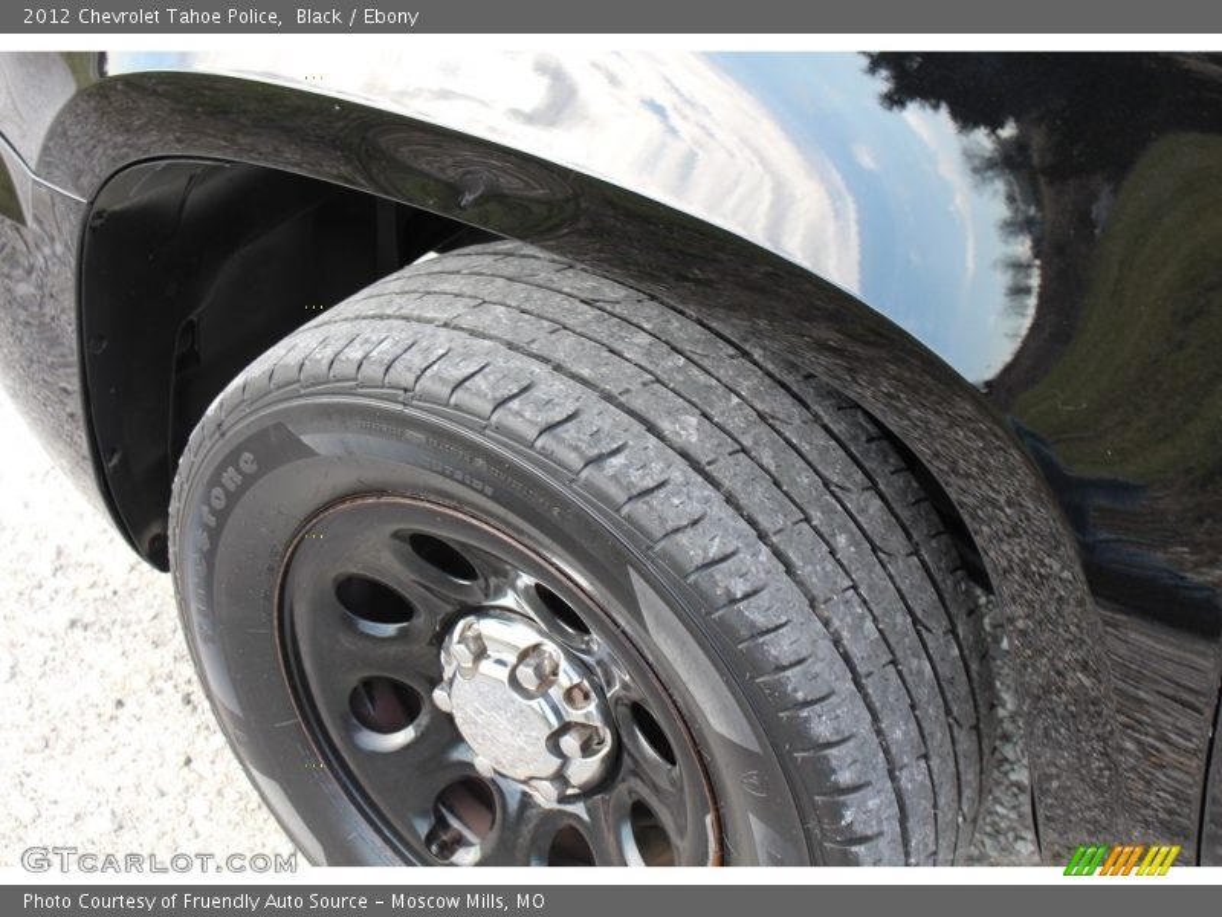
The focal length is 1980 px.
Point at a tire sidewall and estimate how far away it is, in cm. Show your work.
Location: (492, 489)
Edges: (176, 503), (808, 819)
Apparent size = sqrt((808 - 176)**2 + (819 - 503)**2) = 707 px
Actual size ~ 57.5 cm
Depth = focal length * actual size / apparent size = 1980 * 57.5 / 707 = 161.0 cm
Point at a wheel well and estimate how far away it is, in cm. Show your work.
Location: (232, 306)
Edges: (80, 294), (929, 471)
Apparent size = sqrt((929 - 80)**2 + (471 - 294)**2) = 867 px
Actual size ~ 83.0 cm
Depth = focal length * actual size / apparent size = 1980 * 83.0 / 867 = 189.6 cm
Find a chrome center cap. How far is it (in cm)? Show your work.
Location: (524, 705)
Edges: (454, 625), (593, 784)
Apparent size = sqrt((593 - 454)**2 + (784 - 625)**2) = 211 px
Actual size ~ 17.9 cm
Depth = focal length * actual size / apparent size = 1980 * 17.9 / 211 = 168.0 cm
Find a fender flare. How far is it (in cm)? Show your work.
Location: (724, 303)
Edges: (106, 81), (1099, 624)
Apparent size = sqrt((1099 - 106)**2 + (624 - 81)**2) = 1132 px
Actual size ~ 82.3 cm
Depth = focal length * actual size / apparent size = 1980 * 82.3 / 1132 = 144.0 cm
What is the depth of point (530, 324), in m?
1.563
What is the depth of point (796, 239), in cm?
134.7
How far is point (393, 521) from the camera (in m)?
1.655
